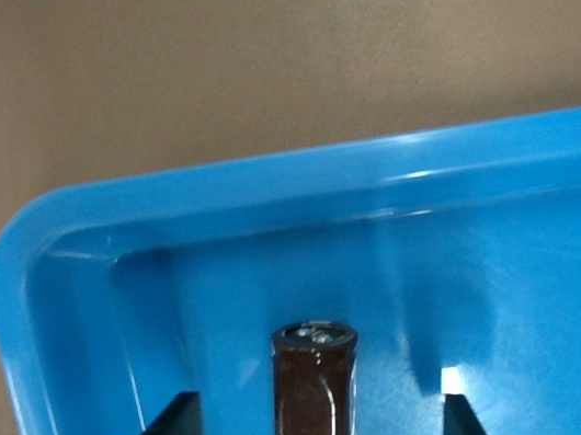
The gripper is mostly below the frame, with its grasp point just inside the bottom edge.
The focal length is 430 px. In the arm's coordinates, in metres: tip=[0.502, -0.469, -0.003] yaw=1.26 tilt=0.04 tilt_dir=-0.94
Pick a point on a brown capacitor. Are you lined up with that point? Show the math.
Brown capacitor: pixel (316, 413)
Spot straight below the gripper: (322, 418)
Offset right in the image ≈ 0.001 m
Offset up in the image ≈ 0.014 m
Image right, in the arm's axes = (cos(yaw), sin(yaw)) = (cos(1.26), sin(1.26)) = (0.306, 0.952)
Image up, in the arm's axes = (-sin(yaw), cos(yaw)) = (-0.952, 0.306)
Move = offset right * image right + offset up * image up = 0.001 * (0.306, 0.952) + 0.014 * (-0.952, 0.306) = (-0.013, 0.005) m
Target = tip + move = (0.502, -0.469) + (-0.013, 0.005) = (0.489, -0.464) m
Distance to move = sqrt((-0.013)^2 + 0.005^2) = 0.014 m
Lined up (within 0.02 m)? 0.014 < 0.02, so yes
